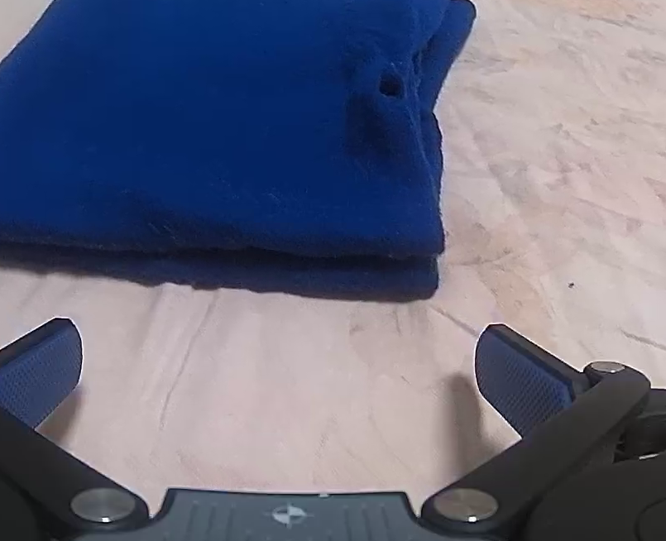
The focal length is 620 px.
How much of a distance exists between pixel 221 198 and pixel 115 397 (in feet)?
0.229

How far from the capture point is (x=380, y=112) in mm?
216

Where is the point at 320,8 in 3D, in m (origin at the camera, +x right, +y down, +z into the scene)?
(-0.005, -0.126, 0.278)

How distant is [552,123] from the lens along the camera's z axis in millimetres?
270

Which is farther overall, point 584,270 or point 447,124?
point 447,124

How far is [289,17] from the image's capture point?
273mm

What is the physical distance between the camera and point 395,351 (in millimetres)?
181

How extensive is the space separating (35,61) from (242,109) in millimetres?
107

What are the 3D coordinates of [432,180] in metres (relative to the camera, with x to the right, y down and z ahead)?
(0.034, -0.030, 0.209)

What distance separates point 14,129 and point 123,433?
134mm

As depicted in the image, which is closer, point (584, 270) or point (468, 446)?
point (468, 446)

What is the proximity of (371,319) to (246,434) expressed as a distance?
2.12 inches

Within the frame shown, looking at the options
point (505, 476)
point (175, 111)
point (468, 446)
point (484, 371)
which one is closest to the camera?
point (505, 476)

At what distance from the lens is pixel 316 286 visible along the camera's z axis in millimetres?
196

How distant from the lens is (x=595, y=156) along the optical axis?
0.250 metres

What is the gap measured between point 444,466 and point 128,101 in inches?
7.10

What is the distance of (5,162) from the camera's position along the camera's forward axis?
7.95 inches

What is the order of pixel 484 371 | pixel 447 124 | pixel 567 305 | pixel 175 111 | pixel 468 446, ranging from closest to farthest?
pixel 484 371, pixel 468 446, pixel 567 305, pixel 175 111, pixel 447 124

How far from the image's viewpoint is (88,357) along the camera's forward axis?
0.176 meters

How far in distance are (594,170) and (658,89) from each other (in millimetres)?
100

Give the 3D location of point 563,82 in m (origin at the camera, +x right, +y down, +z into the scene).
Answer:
(0.124, -0.096, 0.299)

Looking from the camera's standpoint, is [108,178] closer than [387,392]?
No

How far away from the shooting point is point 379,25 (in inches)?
10.10
